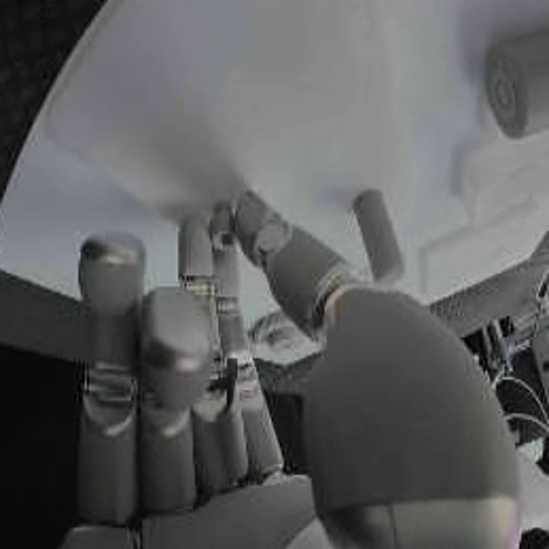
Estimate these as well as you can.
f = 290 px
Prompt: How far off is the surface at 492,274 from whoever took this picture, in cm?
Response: 30.7 cm

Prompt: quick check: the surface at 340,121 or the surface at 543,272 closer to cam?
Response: the surface at 340,121

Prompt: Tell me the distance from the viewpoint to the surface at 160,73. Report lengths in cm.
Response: 8.2 cm

